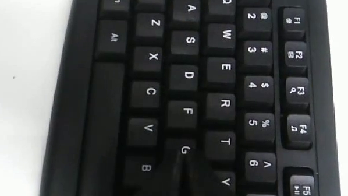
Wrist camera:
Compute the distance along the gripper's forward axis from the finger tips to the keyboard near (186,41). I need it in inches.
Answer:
2.1
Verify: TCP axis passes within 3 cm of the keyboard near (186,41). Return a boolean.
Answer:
false
